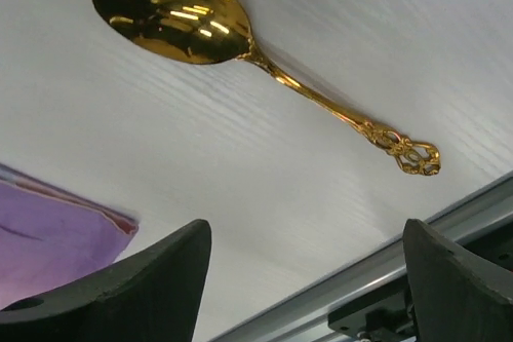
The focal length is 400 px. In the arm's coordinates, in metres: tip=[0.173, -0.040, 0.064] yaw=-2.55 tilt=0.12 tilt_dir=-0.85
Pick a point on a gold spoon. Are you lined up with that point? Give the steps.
Gold spoon: at (175, 14)
Going straight down, the gripper lands at: (309, 131)
Error right in the image ≈ -0.044 m
Error up in the image ≈ 0.064 m
Image right, in the arm's axes = (cos(yaw), sin(yaw)) = (cos(-2.55), sin(-2.55)) = (-0.830, -0.558)
Image up, in the arm's axes = (-sin(yaw), cos(yaw)) = (0.558, -0.830)
Move = error right × image right + error up × image up = -0.044 × (-0.830, -0.558) + 0.064 × (0.558, -0.830) = (0.072, -0.029) m
New position = tip + move = (0.173, -0.040) + (0.072, -0.029) = (0.245, -0.069) m
Length of the move = √(0.072² + (-0.029)²) = 0.078 m
Lined up (within 0.02 m)? 0.078 ≥ 0.02, so no
